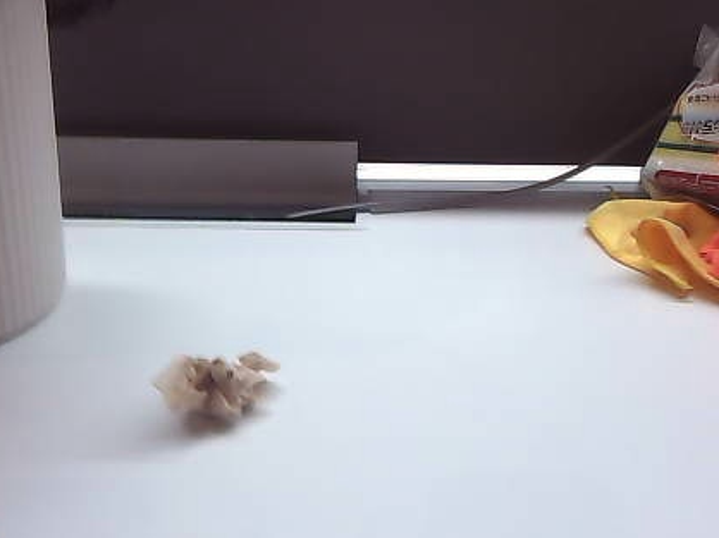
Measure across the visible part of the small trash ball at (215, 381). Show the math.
Physical size ≈ 3.2 cm
Endpoints: (215, 359), (217, 419)
Apparent size = √((217 - 215)² + (419 - 359)²) = 60 px
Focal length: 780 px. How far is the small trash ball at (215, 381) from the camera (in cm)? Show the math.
Depth = focal length × physical size / apparent size = 780 × 3.2 / 60 = 41.6 cm
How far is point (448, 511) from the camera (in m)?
0.364
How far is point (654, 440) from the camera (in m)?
0.419
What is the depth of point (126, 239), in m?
0.669
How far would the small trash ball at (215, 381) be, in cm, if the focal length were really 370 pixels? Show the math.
Depth = focal length × physical size / apparent size = 370 × 3.2 / 60 = 19.7 cm
